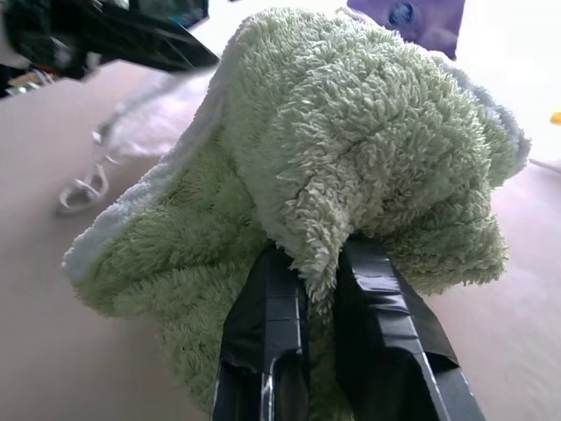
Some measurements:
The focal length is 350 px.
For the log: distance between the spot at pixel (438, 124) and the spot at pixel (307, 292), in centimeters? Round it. 5
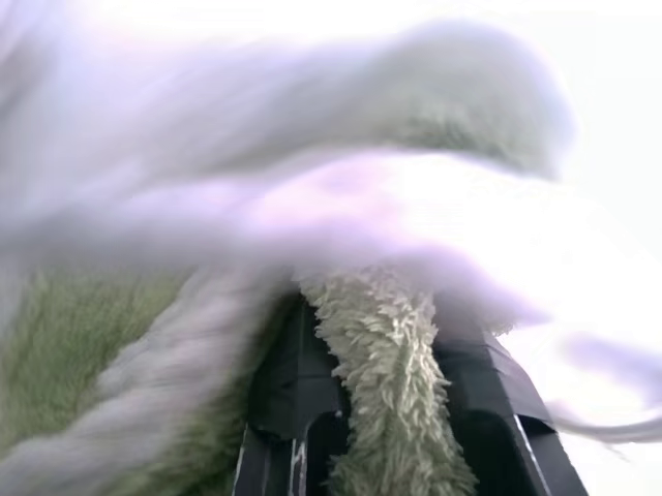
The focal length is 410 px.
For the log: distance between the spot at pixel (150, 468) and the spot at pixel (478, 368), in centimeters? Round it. 5
